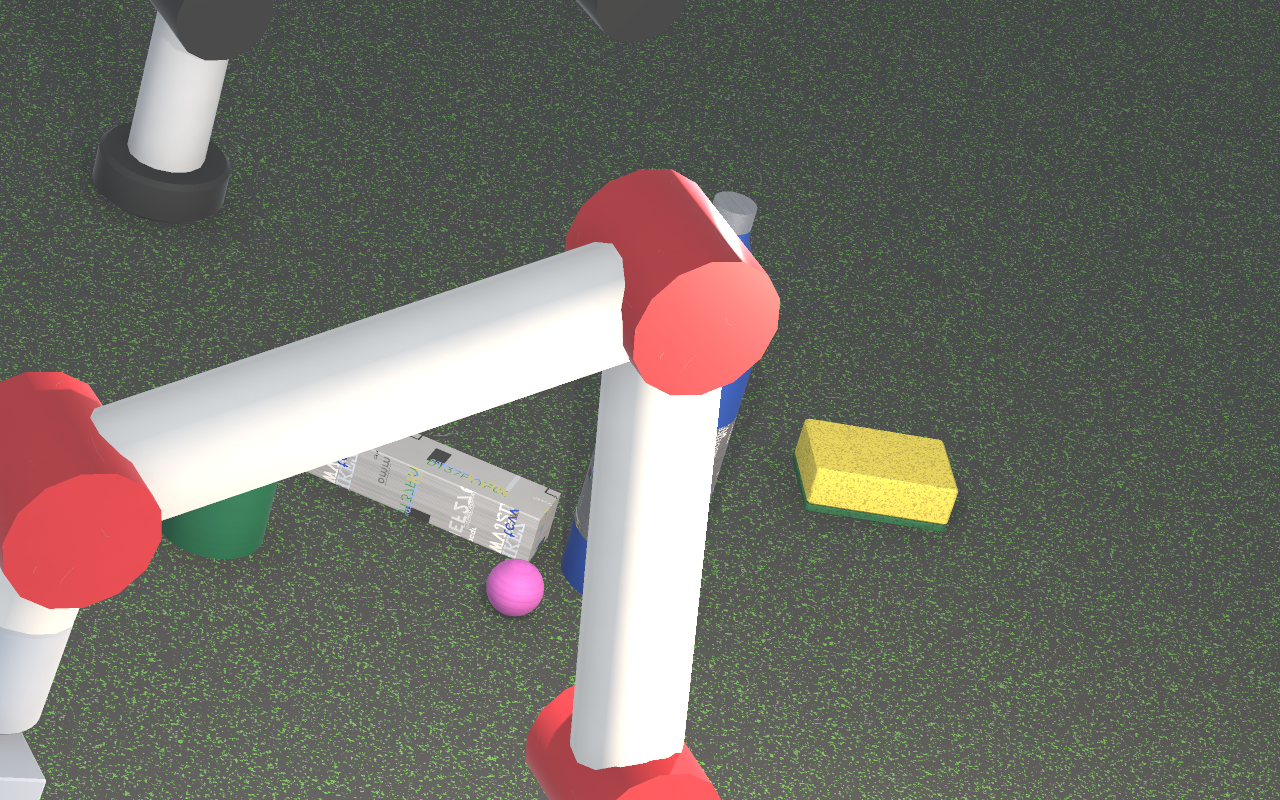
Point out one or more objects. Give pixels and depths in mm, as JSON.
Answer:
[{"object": "sponge", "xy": [874, 475], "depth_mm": 3277}]

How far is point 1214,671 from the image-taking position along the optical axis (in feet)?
10.633

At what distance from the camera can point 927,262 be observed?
3665 mm

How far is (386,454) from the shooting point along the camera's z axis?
312.7cm

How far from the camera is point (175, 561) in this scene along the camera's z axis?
9.904 ft

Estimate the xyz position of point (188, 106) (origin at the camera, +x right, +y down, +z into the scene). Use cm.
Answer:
(-34.3, -22.3, 336.8)

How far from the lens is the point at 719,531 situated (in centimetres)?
322.9

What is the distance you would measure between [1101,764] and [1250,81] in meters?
1.198

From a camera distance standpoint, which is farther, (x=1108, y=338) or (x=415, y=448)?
(x=1108, y=338)

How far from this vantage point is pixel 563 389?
3343 mm

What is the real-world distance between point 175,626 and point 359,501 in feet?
0.756

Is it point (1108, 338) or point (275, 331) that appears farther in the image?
point (1108, 338)

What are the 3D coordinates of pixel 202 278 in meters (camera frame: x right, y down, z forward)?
(-0.330, -0.092, 3.345)

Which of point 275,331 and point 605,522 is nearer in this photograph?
point 605,522

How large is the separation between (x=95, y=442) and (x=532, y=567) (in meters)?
0.785

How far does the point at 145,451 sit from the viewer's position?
2.314m

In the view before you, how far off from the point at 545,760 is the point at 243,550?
0.481 meters

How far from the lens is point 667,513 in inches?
97.40
